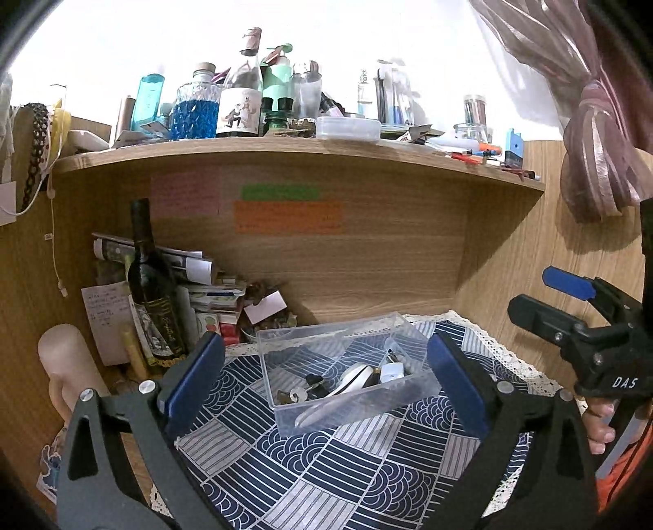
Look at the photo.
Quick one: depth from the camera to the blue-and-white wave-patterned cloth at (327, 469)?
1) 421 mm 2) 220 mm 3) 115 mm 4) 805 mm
2) 220 mm

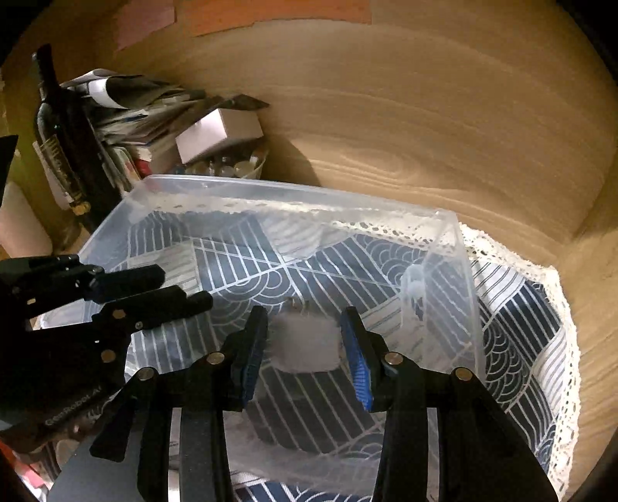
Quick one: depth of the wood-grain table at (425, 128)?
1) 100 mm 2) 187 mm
2) 187 mm

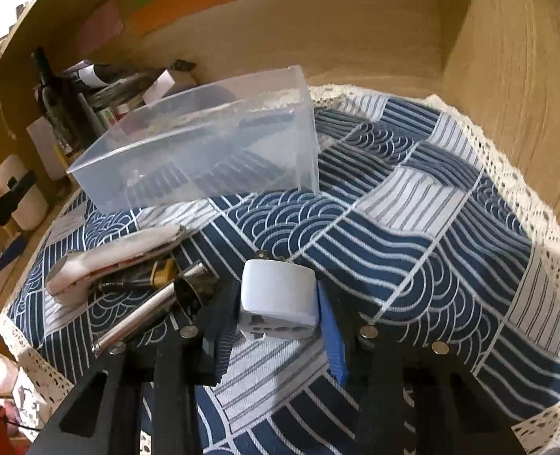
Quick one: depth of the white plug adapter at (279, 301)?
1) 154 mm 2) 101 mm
2) 101 mm

